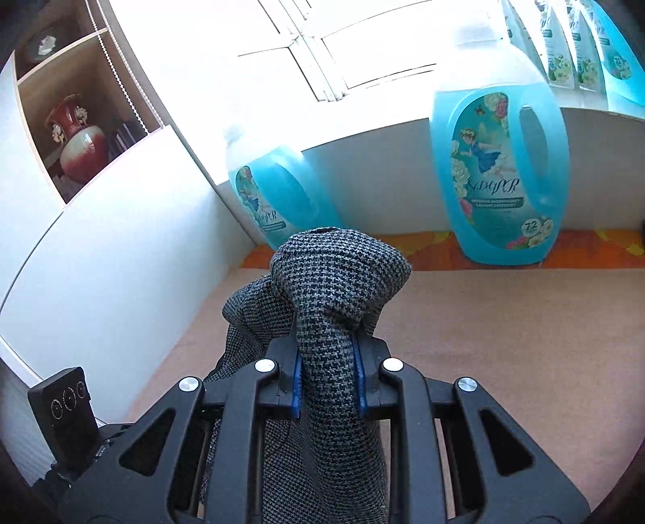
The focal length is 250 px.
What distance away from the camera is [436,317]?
252mm

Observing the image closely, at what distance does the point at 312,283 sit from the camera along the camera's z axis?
3.57 inches

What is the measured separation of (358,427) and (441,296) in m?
0.24

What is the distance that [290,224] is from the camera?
15.54 inches

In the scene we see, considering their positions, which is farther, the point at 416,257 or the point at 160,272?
the point at 160,272

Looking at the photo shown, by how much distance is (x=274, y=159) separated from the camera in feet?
1.12

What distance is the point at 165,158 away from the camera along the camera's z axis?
0.44 meters

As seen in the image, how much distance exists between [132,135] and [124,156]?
0.511 feet

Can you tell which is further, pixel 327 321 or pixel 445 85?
pixel 445 85

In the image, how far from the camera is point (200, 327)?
0.46m

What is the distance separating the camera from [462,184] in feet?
0.72

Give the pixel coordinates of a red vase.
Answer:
(79, 141)

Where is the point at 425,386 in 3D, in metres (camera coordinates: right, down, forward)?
(0.031, 0.040, 0.063)

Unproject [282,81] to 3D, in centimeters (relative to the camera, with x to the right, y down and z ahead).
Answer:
(-16.0, -68.4, 79.4)

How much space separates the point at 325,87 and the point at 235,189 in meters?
0.83

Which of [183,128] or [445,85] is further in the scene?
[183,128]

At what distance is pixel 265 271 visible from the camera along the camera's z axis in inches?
20.23

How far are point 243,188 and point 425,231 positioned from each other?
302 mm
